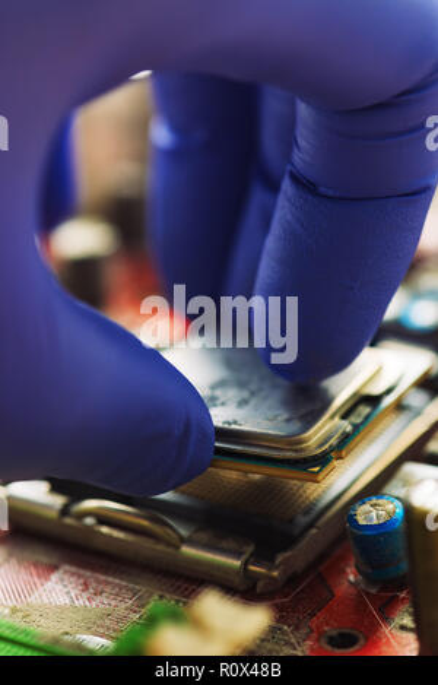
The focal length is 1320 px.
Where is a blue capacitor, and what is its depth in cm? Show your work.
Location: (378, 538)
Endpoints: (373, 497), (384, 580)
Apparent size = sqrt((384 - 373)^2 + (580 - 497)^2) = 84 px
Real size: about 1.1 cm
Depth = focal length * real size / apparent size = 1320 * 1.1 / 84 = 17.3 cm
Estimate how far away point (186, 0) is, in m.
0.14
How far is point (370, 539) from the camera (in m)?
0.18
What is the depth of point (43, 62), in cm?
14.3
